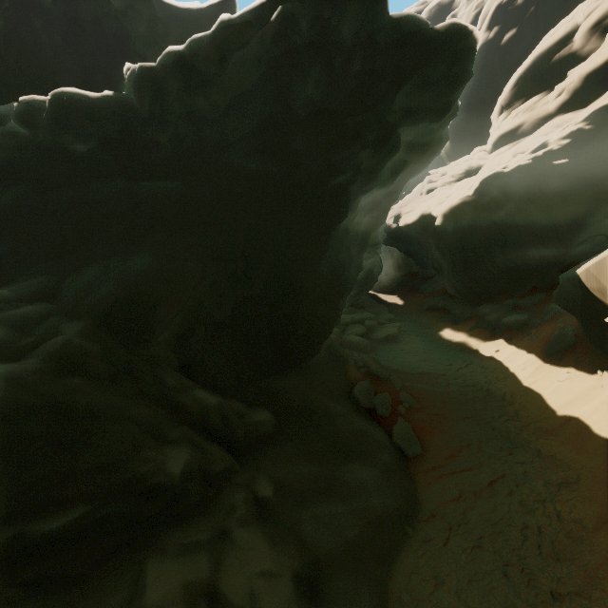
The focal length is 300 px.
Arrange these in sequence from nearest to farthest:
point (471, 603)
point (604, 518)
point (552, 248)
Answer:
point (471, 603) < point (604, 518) < point (552, 248)

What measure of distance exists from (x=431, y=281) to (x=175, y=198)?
33.5 metres

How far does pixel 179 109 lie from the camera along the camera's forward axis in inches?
536

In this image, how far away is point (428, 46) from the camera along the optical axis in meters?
10.6

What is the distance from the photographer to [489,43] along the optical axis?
4322 cm

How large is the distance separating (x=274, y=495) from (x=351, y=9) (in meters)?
16.7

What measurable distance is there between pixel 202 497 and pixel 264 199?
405 inches

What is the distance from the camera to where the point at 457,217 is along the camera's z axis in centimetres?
2295

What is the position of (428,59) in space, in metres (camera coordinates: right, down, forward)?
(4.45, -8.71, 10.83)

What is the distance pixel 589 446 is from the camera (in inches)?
415

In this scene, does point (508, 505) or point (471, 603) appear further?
point (508, 505)

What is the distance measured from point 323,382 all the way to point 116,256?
914cm

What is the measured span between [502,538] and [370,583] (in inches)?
154

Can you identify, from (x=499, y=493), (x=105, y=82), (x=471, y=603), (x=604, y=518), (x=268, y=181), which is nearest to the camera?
(x=471, y=603)

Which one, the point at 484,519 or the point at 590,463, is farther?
the point at 590,463

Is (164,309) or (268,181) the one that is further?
(268,181)

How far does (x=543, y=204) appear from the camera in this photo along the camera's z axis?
1856cm

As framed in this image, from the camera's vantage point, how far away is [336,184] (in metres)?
12.7

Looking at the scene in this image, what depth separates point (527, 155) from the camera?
57.6 feet

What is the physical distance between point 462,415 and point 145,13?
4938 centimetres

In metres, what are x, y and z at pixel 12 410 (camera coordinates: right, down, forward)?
(-5.78, 2.12, 6.03)

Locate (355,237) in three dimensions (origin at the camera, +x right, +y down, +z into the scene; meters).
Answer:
(2.80, -3.62, 16.44)

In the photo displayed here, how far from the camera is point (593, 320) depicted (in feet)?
43.9
